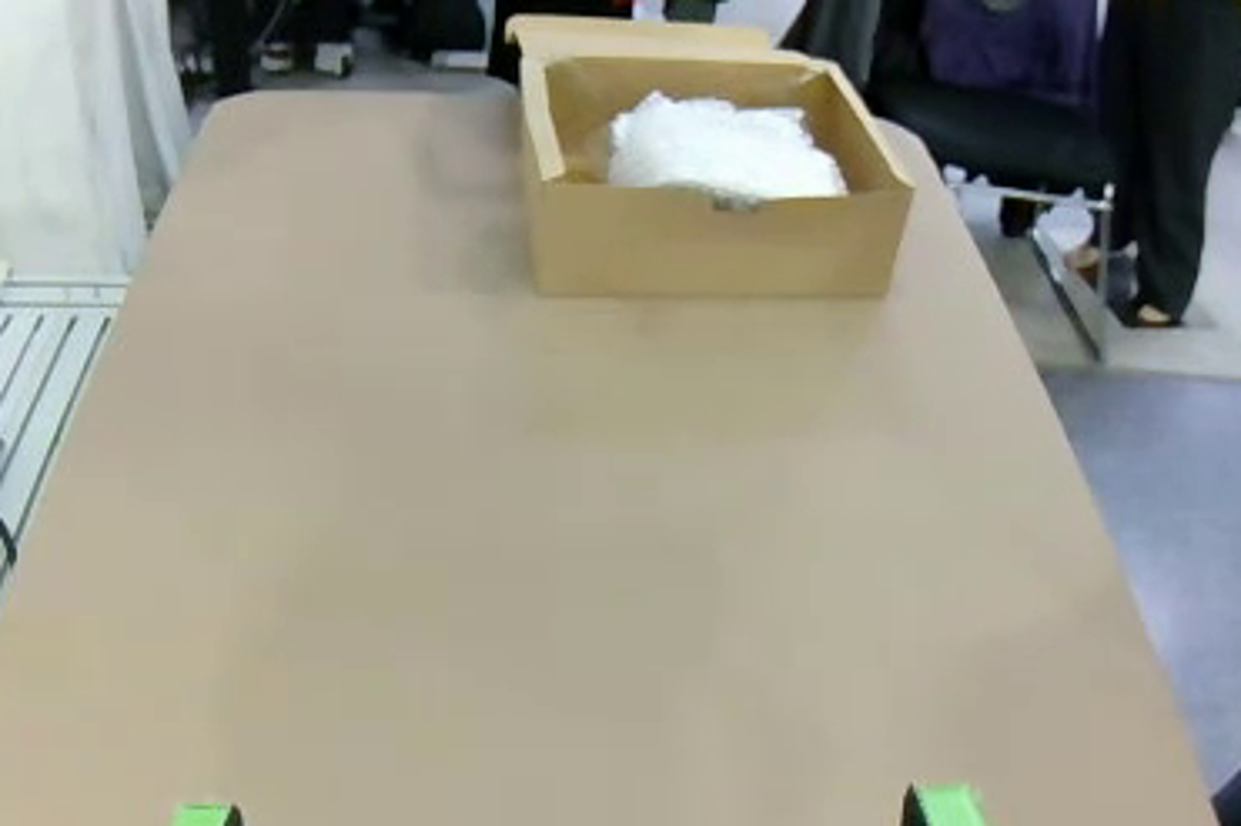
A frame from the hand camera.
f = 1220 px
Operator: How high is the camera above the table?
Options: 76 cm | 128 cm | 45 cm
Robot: 45 cm
